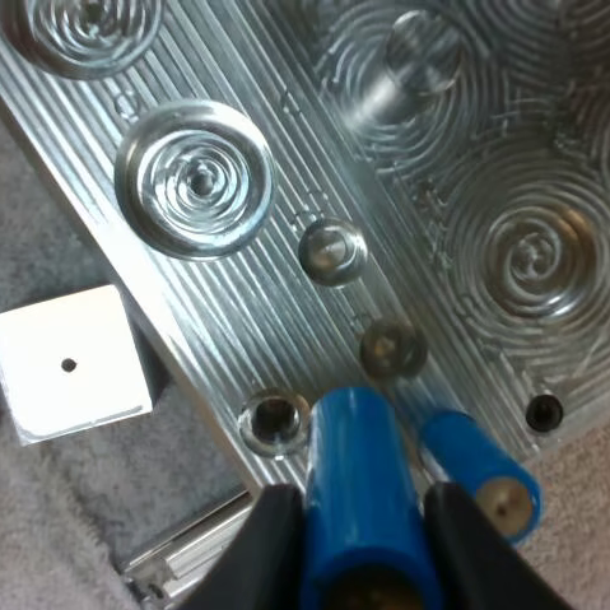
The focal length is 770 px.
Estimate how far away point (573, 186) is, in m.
0.206
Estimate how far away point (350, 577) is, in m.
0.086
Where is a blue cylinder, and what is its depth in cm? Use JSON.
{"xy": [362, 518], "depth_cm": 9.3}
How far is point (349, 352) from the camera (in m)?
0.206
